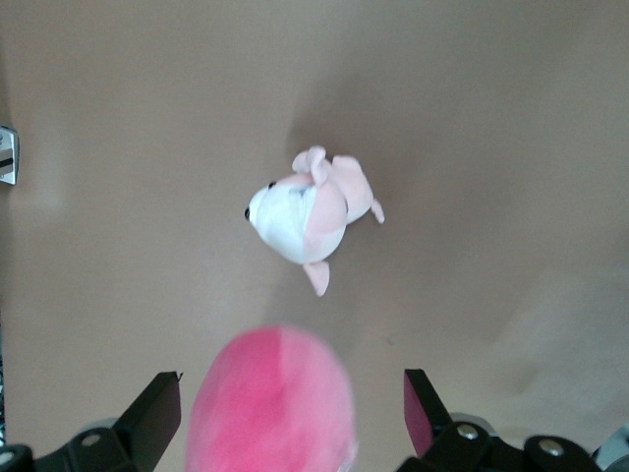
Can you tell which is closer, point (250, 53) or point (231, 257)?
point (250, 53)

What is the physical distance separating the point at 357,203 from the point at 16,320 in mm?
670

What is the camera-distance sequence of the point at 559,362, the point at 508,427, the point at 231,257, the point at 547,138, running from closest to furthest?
the point at 547,138
the point at 231,257
the point at 559,362
the point at 508,427

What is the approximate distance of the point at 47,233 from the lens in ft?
2.01

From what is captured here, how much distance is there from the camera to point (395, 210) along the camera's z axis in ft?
1.87

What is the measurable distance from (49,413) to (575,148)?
1.09 m

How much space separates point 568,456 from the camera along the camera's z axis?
0.09 m

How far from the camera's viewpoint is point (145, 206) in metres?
0.58

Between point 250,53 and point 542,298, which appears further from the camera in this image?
point 542,298

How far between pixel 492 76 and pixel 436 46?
0.08 m

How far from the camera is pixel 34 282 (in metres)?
0.66

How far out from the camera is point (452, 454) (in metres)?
0.10

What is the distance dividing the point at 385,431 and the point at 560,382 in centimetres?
35.3

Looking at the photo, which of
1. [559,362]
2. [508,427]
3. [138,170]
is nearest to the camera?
[138,170]

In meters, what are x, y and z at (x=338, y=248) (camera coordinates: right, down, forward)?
(0.034, 0.017, 0.603)

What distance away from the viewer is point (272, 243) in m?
0.43

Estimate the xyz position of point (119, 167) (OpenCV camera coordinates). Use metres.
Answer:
(-0.291, -0.103, 0.557)

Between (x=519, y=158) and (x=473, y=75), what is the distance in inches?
5.37

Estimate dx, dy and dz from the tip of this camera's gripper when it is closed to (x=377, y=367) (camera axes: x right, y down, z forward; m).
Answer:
(0.125, 0.183, 0.548)

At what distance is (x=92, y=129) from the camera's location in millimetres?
534

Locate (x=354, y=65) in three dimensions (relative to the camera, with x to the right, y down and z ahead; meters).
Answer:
(0.048, -0.221, 0.485)

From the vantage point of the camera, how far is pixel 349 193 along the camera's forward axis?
48.2 centimetres

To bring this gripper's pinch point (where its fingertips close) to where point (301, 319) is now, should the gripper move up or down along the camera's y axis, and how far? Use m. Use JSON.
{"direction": "down", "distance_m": 0.083}

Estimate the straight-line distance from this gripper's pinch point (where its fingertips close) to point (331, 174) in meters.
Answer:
0.35

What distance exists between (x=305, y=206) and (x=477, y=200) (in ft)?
0.97

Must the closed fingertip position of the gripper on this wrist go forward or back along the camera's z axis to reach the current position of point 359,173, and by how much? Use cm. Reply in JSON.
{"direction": "forward", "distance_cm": 35.7}

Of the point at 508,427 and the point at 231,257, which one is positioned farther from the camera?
the point at 508,427
